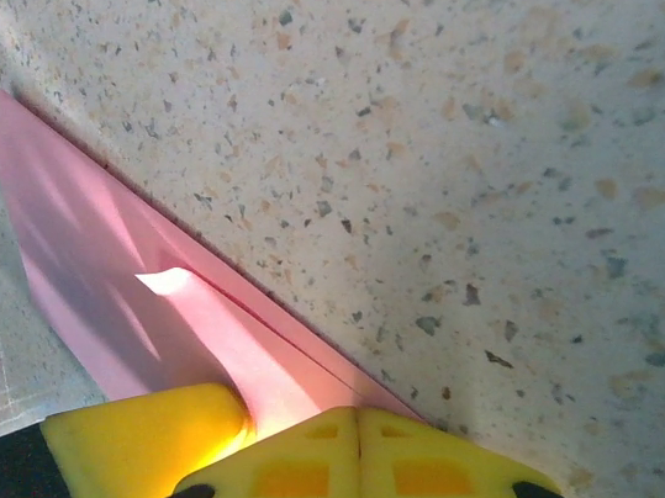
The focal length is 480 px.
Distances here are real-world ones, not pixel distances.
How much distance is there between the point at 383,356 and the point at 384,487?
0.084 feet

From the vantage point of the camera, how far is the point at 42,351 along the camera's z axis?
0.795 ft

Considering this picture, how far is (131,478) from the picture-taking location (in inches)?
3.87

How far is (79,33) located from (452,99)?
11.1 centimetres

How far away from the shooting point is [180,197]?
11.6 centimetres

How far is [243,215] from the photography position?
0.101 meters

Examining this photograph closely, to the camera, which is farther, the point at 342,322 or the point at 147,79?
the point at 147,79

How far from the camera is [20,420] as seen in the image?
0.331m

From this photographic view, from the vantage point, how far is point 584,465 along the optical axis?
0.064 m

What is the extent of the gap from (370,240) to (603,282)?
3.5 centimetres

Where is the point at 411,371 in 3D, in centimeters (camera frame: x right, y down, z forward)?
(1.3, 2.1, 8.1)

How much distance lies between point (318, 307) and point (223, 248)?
30mm

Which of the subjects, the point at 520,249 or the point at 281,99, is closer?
the point at 520,249

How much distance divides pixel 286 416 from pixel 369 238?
0.166 ft

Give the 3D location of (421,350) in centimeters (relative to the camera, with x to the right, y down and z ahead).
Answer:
(1.5, 1.7, 7.8)

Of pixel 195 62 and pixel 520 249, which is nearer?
pixel 520 249

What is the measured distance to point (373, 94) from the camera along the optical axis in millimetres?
72

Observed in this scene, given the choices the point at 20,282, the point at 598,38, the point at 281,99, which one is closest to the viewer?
the point at 598,38

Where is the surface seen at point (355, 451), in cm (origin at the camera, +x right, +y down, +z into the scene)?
(0.4, 3.0, 7.2)

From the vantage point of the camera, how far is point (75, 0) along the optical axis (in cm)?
12.5

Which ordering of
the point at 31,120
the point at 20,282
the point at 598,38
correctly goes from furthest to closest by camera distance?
the point at 20,282, the point at 31,120, the point at 598,38

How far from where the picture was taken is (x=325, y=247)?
0.087 meters

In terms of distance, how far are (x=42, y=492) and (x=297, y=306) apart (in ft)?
0.204
